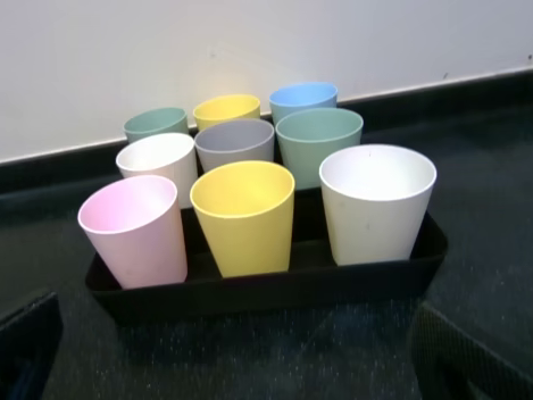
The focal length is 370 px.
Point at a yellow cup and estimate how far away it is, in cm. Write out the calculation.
Position in the image: (242, 193)
Edge pixels: (239, 163), (252, 273)
Apparent span = √((252 − 239)² + (273 − 163)²) = 111 px
True span ≈ 8.7 cm
Depth = focal length × true span / apparent span = 370 × 8.7 / 111 = 29.0 cm
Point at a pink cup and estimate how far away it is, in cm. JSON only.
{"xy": [128, 216], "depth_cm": 30.0}
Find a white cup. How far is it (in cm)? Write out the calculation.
Position in the image: (376, 176)
Edge pixels: (375, 145), (386, 260)
Apparent span = √((386 − 375)² + (260 − 145)²) = 116 px
True span ≈ 8.7 cm
Depth = focal length × true span / apparent span = 370 × 8.7 / 116 = 27.7 cm
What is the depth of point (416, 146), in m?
0.433
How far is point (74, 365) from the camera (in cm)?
26.6
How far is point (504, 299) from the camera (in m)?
0.248
